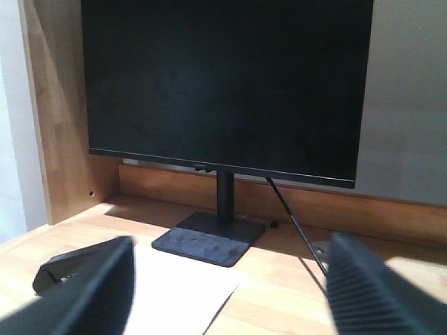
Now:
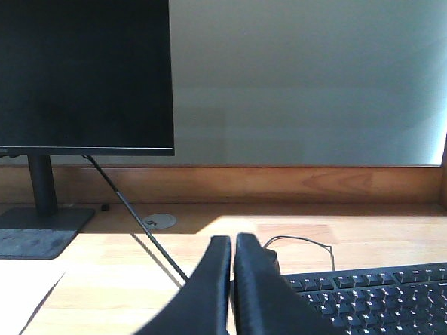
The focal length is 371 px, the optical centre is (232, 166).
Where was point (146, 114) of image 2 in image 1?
[330, 144]
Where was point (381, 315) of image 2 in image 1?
out of view
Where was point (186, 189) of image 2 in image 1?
[357, 219]
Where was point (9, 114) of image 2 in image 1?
[210, 135]
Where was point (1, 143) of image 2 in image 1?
[200, 159]
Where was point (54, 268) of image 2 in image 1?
[230, 277]
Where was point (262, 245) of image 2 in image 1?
out of view
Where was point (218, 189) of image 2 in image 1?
[394, 226]
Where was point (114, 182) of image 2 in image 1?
[286, 202]
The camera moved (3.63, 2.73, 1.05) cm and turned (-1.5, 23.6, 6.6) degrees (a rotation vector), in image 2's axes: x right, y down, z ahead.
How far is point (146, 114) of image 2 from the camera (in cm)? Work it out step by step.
Same point in image 1: (330, 144)
Lens distortion: small
Without the rotation = (330, 144) rotated by (1.5, -23.6, -6.6) degrees = (171, 133)
Disparity in x = 171 - 146 = 25 px
Pixels from centre = 171 - 232 = -61 px
Depth = (focal length * move right - pixels from centre * move ahead) / disparity = (371 * 3.63 - (-61) * 1.05) / 25 = (1346.73 - (-64.05)) / 25 = 1410.78 / 25 = 56.4 cm
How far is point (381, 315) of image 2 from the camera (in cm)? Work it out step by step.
Same point in image 1: out of view, so can't triangulate
Depth by eye ~ 41.8 cm
